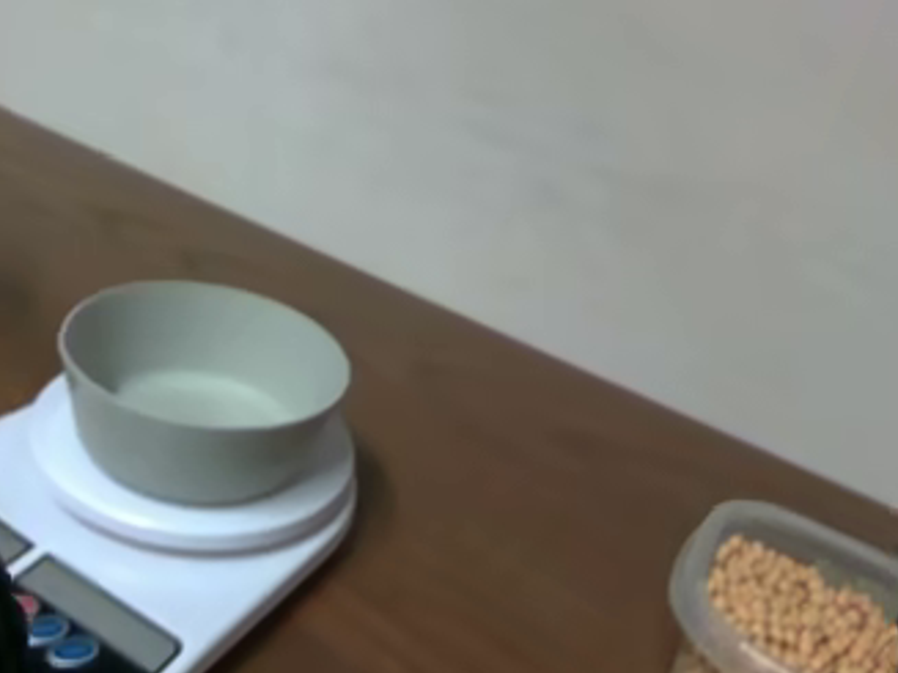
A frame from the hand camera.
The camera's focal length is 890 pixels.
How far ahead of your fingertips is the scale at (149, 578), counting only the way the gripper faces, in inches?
About 7.4 in, forward only.
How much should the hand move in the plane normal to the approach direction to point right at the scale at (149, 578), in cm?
Move the gripper 11.1 cm left and 16.4 cm down.
